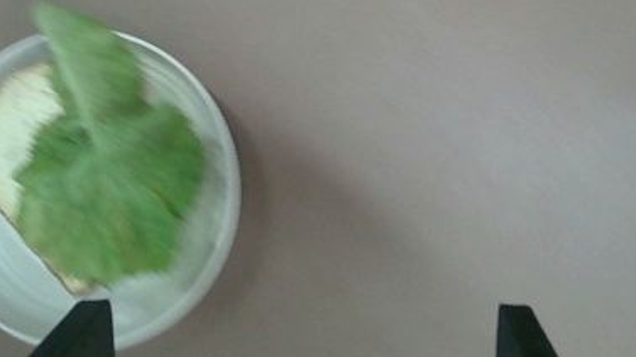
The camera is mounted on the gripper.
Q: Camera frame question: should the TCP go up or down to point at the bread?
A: Up from the camera's view.
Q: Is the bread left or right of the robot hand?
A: Easy: left.
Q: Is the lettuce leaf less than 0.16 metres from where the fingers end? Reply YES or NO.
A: NO
